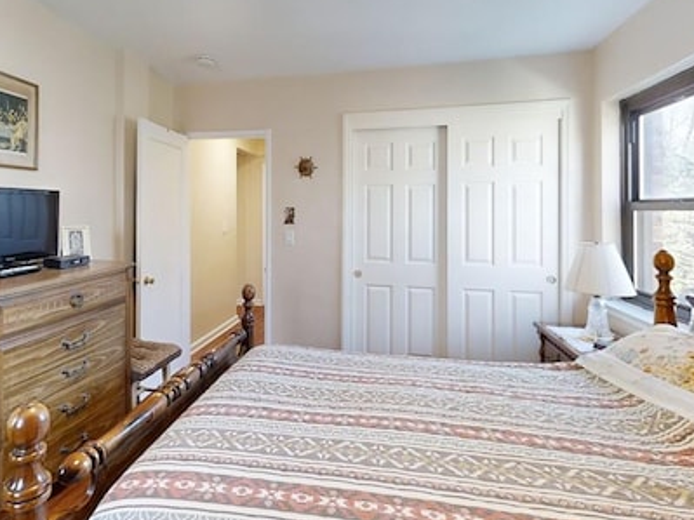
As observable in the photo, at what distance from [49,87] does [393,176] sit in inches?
94.7

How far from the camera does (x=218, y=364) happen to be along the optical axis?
6.14ft

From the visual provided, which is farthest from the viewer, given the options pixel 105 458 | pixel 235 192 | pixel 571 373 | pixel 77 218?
pixel 235 192

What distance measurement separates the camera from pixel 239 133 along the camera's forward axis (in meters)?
3.80

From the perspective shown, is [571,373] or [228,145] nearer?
[571,373]

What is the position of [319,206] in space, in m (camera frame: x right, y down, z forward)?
(-0.24, -0.43, 3.76)

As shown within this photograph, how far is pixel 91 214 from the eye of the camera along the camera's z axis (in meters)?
2.87

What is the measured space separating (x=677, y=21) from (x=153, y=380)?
12.7 feet

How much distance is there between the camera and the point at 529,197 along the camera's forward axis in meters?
3.56

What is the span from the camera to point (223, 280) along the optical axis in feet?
18.1

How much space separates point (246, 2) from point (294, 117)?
1.30 metres

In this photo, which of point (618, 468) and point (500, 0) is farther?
point (500, 0)

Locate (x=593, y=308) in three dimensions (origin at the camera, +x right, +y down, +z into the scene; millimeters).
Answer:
(1357, 273, 2809)

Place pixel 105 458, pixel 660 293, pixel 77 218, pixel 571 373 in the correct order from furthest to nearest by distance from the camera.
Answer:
pixel 77 218
pixel 660 293
pixel 571 373
pixel 105 458

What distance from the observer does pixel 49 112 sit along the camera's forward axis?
248cm

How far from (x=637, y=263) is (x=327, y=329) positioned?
2.14 meters

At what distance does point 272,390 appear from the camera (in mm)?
1466

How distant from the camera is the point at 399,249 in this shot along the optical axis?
12.2 ft

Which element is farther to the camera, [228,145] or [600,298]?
[228,145]

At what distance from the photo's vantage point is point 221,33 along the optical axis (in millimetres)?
2872

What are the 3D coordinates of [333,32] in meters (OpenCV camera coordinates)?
(-0.10, -1.41, 2.91)

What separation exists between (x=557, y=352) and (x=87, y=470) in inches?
102

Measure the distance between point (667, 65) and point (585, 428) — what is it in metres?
2.13
